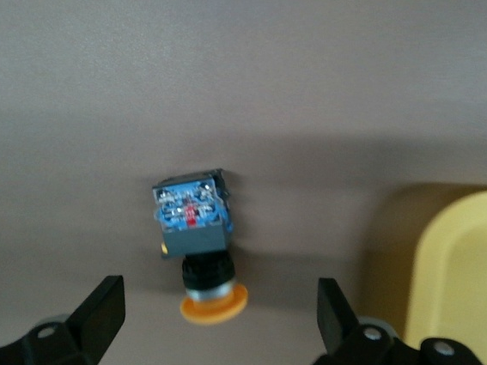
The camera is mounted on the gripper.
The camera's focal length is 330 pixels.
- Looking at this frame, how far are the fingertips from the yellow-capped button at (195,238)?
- 28 mm
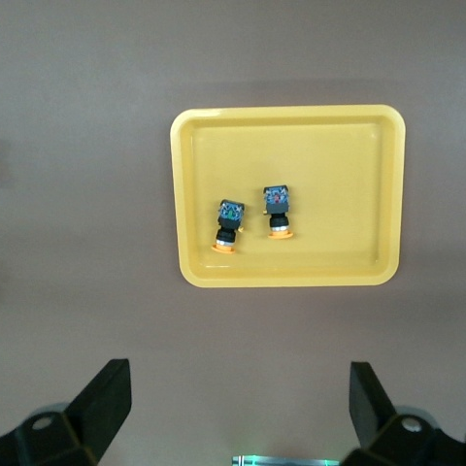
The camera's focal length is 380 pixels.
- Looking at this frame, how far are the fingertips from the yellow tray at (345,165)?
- 449 mm
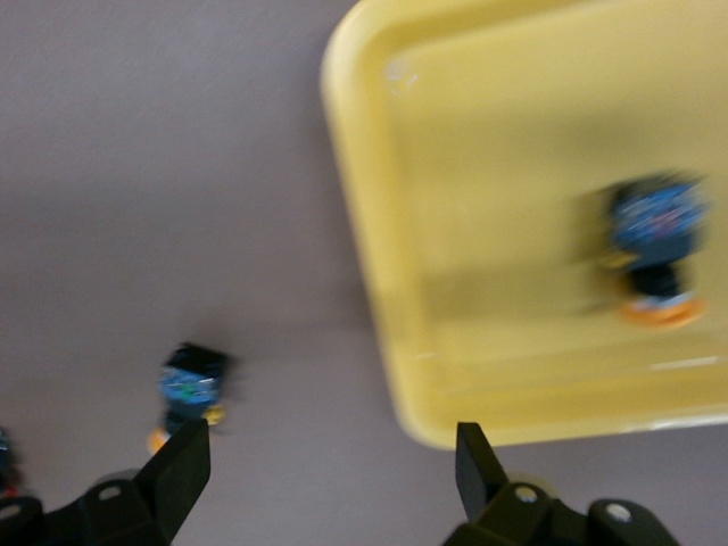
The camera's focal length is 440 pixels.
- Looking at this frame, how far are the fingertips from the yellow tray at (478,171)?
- 155 mm
